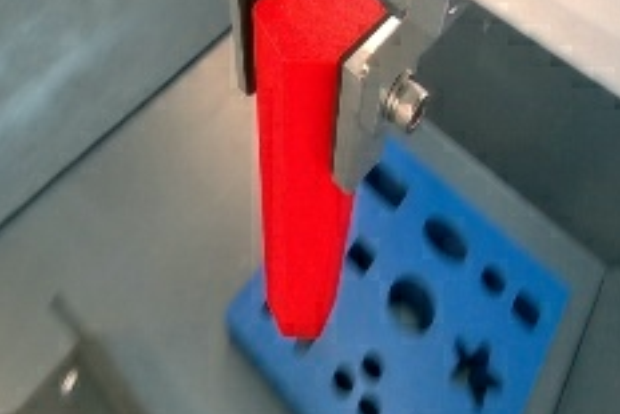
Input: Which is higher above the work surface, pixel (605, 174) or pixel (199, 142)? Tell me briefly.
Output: Of pixel (605, 174) and pixel (199, 142), pixel (605, 174) is higher.
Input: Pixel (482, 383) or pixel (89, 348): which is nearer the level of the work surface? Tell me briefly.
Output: The one that's lower is pixel (482, 383).
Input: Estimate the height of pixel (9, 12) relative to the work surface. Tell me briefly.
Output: Pixel (9, 12) is 10 centimetres above the work surface.
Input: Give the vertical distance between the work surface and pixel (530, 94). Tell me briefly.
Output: Relative to the work surface, the height of pixel (530, 94) is 9 centimetres.
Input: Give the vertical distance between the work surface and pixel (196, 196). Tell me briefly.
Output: Relative to the work surface, the height of pixel (196, 196) is 0 centimetres.
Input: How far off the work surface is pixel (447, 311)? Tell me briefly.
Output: Pixel (447, 311) is 5 centimetres above the work surface.
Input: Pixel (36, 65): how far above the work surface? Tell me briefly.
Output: Relative to the work surface, the height of pixel (36, 65) is 7 centimetres.
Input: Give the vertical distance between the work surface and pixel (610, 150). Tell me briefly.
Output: Measured up from the work surface, pixel (610, 150) is at 9 centimetres.
